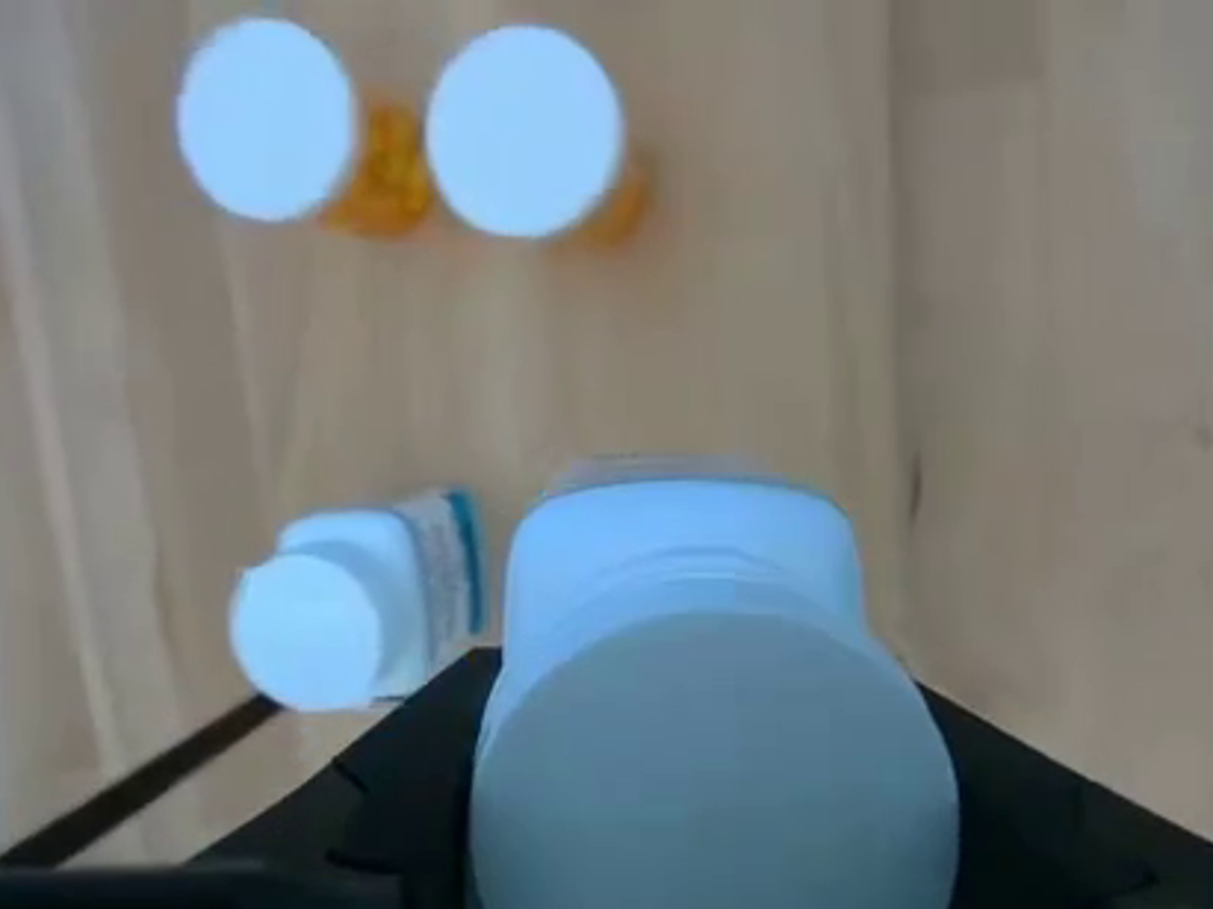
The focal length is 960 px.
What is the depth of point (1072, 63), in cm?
28.5
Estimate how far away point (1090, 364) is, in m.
0.301
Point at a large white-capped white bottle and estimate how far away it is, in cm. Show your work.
Pixel: (703, 774)
Opposite edges: (473, 768), (951, 768)
Apparent span = 951 - 473 = 478 px
True span ≈ 3.6 cm
Distance from the camera = focal length * true span / apparent span = 960 * 3.6 / 478 = 7.2 cm
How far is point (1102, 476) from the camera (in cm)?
30.6
